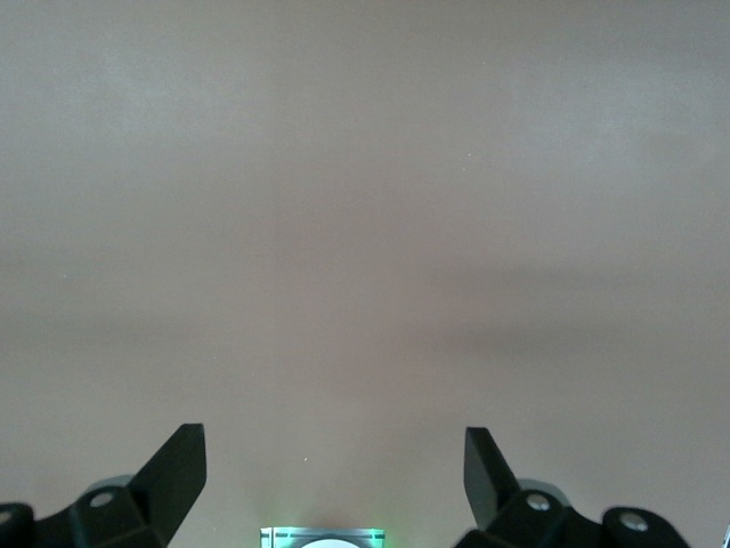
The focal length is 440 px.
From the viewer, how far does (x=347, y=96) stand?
1.780 ft

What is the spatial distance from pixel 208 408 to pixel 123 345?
146 millimetres

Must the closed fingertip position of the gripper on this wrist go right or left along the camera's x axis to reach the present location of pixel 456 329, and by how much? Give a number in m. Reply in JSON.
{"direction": "right", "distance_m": 0.136}

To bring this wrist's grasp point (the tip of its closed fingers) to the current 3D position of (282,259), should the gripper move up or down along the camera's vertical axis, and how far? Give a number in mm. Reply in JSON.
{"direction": "up", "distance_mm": 81}

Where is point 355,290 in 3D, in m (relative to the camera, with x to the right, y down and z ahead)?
(-0.017, 0.020, 0.602)

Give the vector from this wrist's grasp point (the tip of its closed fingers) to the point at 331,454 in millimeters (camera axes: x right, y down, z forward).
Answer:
(-44, 210, 499)

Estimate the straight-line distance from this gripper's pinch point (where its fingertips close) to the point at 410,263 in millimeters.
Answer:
444

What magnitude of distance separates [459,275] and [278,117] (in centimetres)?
31.1

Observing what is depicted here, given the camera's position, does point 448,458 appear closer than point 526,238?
No

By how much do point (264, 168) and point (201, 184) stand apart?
83 millimetres

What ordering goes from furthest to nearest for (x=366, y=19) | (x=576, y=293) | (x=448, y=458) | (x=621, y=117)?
(x=448, y=458)
(x=576, y=293)
(x=621, y=117)
(x=366, y=19)

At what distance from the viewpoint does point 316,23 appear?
0.52 m

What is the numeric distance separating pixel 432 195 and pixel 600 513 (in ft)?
1.91

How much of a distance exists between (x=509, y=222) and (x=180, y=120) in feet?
1.44

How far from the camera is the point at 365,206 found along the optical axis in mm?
576

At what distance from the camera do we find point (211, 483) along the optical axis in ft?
2.19

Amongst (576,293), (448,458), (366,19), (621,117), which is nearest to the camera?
(366,19)

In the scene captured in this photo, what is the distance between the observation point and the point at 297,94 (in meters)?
0.54

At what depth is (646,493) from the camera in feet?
2.30

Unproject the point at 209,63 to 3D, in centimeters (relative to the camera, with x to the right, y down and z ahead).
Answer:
(-19.1, -25.6, 52.8)

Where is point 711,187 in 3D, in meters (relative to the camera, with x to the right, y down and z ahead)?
(0.460, -0.118, 0.585)

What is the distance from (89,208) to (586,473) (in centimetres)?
81.6

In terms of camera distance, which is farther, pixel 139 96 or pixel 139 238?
pixel 139 238

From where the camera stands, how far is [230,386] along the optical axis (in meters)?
0.63

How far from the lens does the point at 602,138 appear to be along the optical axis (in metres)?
0.56

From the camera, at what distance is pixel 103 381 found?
0.62m
